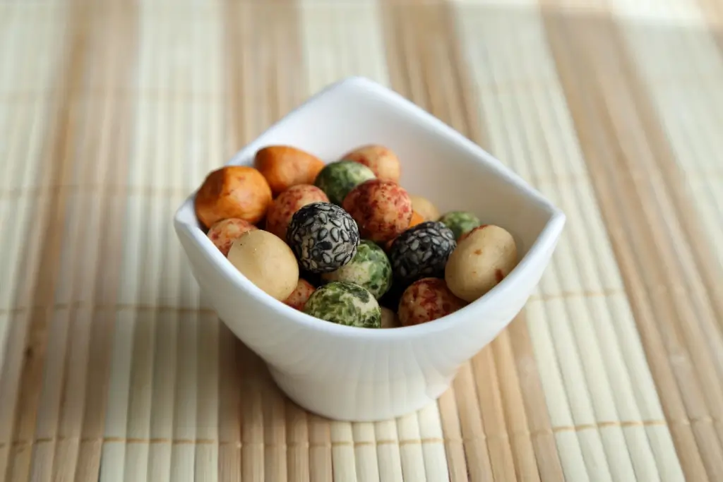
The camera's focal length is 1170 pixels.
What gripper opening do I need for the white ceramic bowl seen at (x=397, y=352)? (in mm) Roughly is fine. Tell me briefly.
That'd be about 66 mm.
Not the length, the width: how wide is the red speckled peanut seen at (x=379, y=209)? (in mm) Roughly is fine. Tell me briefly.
Approximately 14 mm.
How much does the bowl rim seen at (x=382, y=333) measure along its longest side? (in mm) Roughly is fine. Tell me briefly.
I'd say 76 mm.
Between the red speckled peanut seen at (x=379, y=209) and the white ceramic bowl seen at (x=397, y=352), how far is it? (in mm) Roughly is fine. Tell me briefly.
Roughly 35 mm in a straight line.
